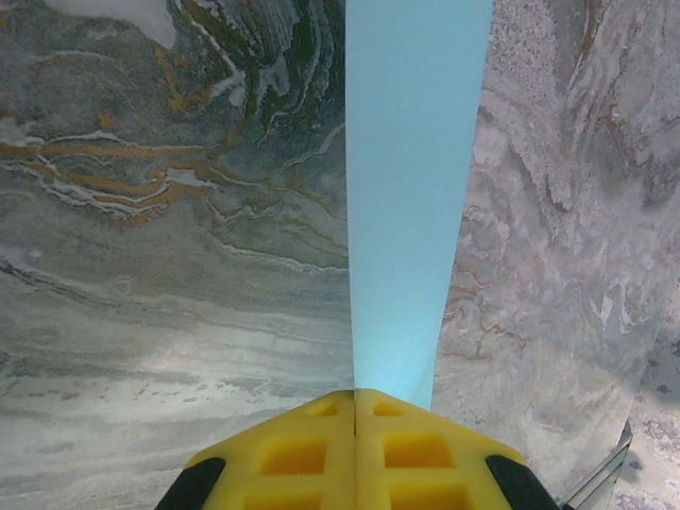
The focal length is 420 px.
In camera coordinates, the spot at pixel <150, 142> has a depth of 9 centimeters.
In camera coordinates, the spot at pixel <199, 111> has a depth of 9 centimeters.
In camera coordinates, the spot at pixel <423, 234> has a depth of 13 centimeters.
In camera coordinates, the spot at pixel <171, 423> has a depth of 11 centimeters.
